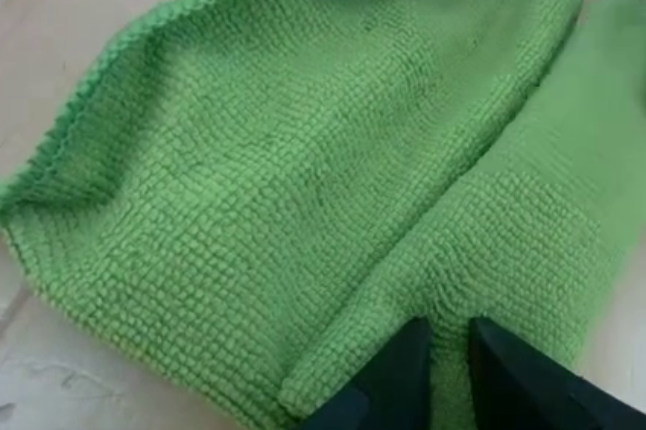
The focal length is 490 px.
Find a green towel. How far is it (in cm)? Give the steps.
Pixel: (330, 166)
Endpoints: (116, 37), (606, 297)
Span in the image = sqrt((606 - 116)^2 + (297 - 37)^2) = 555 px
Real span: about 12.2 cm
Depth = focal length * real span / span in the image = 490 * 12.2 / 555 = 10.8 cm
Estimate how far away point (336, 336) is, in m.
0.100
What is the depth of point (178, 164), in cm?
10.0
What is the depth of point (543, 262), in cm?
11.4
